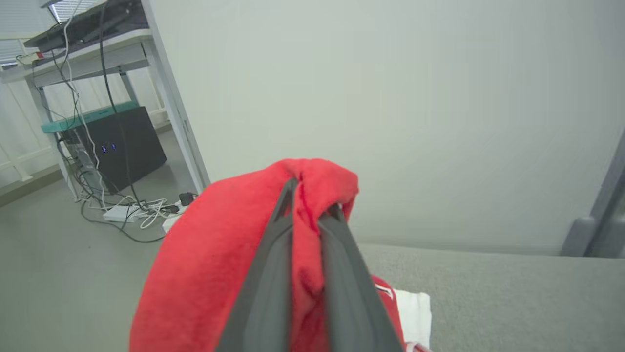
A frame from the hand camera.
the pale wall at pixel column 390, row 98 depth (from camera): 508 millimeters
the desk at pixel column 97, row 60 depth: 801 millimeters
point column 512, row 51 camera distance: 415 millimeters
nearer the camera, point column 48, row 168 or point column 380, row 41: point column 380, row 41
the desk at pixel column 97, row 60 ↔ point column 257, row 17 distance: 692 millimeters
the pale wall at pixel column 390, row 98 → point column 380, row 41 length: 114 millimeters
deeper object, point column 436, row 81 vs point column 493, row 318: point column 436, row 81
